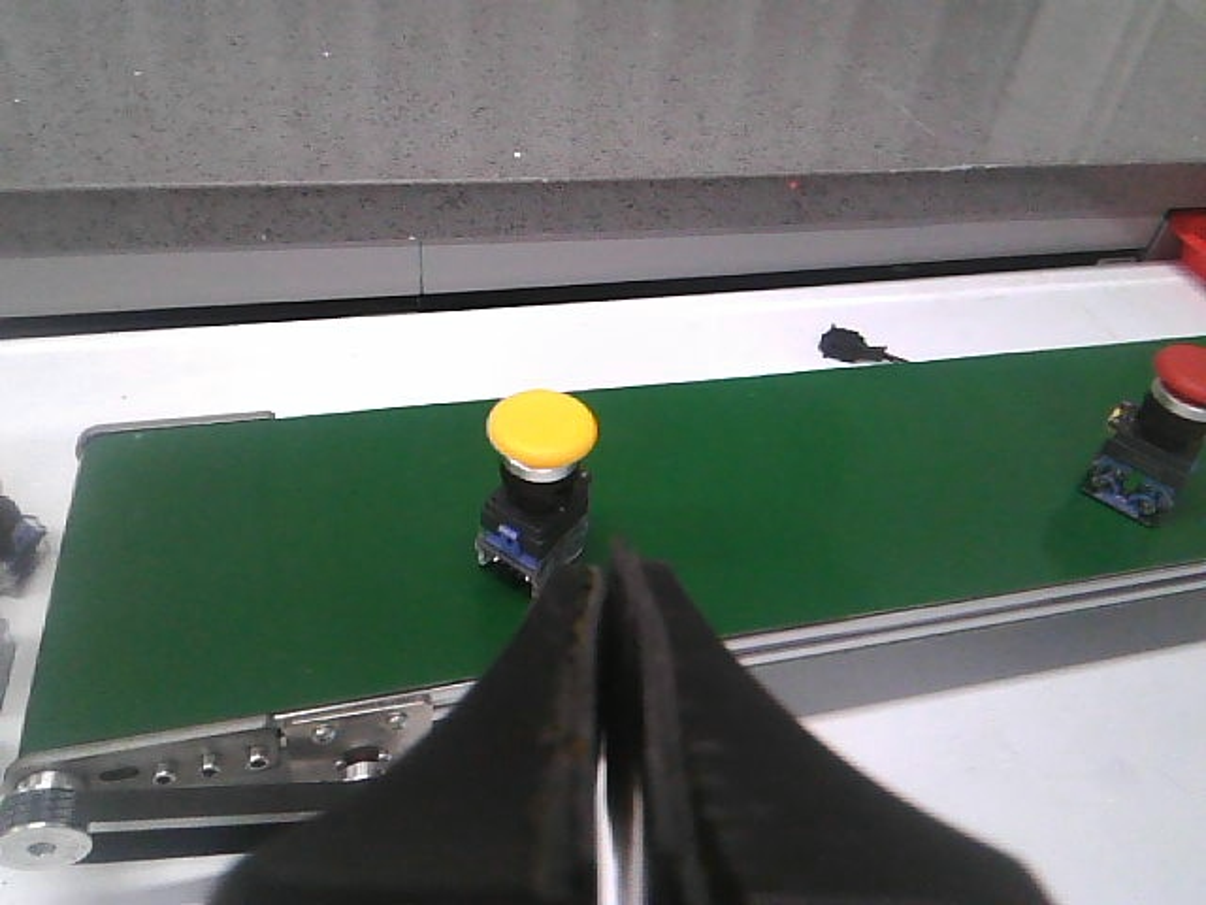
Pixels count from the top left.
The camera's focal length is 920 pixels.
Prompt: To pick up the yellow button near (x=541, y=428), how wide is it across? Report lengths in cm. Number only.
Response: 3.8

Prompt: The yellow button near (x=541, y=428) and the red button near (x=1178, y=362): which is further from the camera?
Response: red button

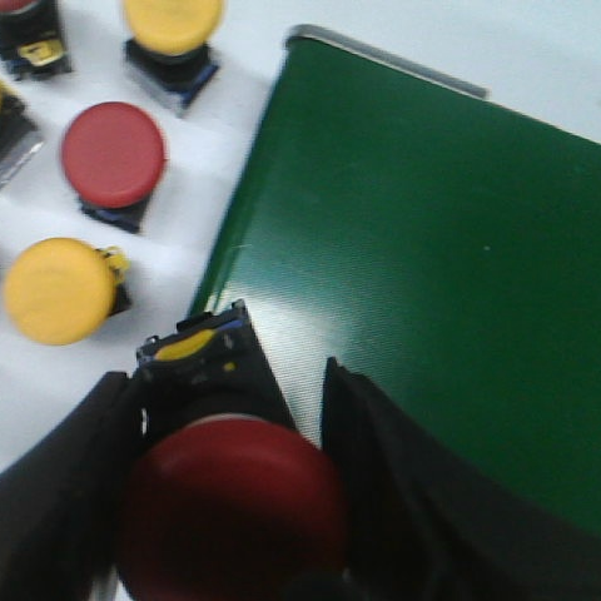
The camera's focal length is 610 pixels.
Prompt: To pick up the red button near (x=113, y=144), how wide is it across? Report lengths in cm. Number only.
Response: 3.7

